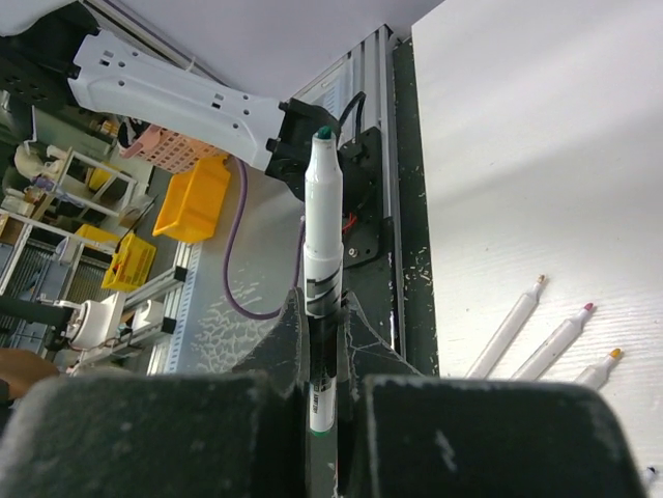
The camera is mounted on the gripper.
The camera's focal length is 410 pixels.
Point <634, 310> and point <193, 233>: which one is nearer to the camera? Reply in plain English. In this photo, of point <634, 310> and point <193, 233>, the one closer to the camera is point <634, 310>.
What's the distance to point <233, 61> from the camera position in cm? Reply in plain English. Point <233, 61> appears at a camera distance of 71.6 centimetres.
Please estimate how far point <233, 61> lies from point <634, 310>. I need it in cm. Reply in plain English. The straight-line distance between point <233, 61> and point <634, 310> is 69.4 centimetres.
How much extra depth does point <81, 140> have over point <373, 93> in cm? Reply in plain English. With point <373, 93> set to zero depth, point <81, 140> sits at 396.3 centimetres.
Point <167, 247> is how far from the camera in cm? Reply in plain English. In camera coordinates, point <167, 247> has a depth of 317.0 centimetres.
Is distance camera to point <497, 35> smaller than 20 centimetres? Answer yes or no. No
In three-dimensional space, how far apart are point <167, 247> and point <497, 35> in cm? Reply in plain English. Going straight from point <167, 247> to point <497, 35> covers 309.5 centimetres.
